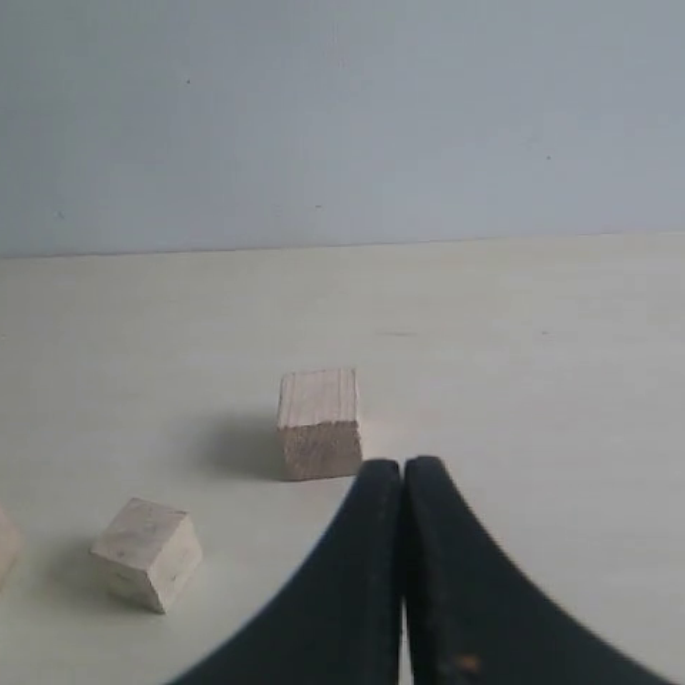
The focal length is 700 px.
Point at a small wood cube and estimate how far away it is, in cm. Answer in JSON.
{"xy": [146, 552], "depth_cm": 37.2}
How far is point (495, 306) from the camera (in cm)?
58.7
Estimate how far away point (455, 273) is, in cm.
63.0
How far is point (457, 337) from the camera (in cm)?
55.7
